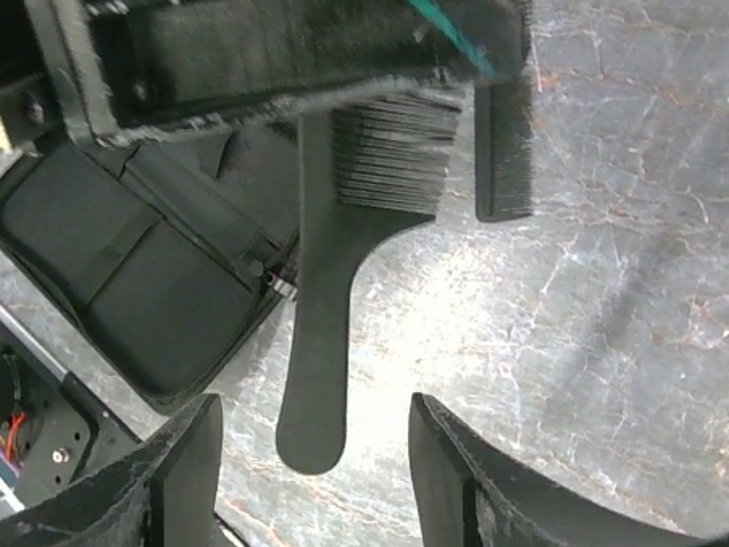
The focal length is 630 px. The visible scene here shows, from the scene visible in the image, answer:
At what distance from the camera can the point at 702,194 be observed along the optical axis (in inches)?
11.21

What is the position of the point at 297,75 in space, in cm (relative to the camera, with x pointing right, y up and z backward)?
(-1.3, 3.8, -12.3)

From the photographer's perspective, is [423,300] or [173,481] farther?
[423,300]

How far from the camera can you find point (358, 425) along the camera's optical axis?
0.348 metres

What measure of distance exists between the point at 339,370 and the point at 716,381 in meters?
0.207

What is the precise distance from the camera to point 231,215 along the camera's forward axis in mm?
381

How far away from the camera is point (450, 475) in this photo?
9.8cm

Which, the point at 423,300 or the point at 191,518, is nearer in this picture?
the point at 191,518

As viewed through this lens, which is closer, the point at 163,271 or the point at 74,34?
the point at 74,34

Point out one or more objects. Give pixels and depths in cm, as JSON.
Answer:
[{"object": "handle", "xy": [315, 355], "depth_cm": 14.4}, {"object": "straight comb", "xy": [505, 71], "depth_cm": 12.9}]

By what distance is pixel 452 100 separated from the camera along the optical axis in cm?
13.8

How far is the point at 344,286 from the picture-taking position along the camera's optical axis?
141mm

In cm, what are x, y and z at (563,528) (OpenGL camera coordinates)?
(2.3, -3.0, -7.2)

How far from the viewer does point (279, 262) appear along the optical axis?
36.5 centimetres

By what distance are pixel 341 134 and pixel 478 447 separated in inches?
2.77

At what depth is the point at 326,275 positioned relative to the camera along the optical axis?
0.460ft

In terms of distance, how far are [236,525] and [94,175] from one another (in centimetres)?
25.1

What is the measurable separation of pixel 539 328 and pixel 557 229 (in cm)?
4.8
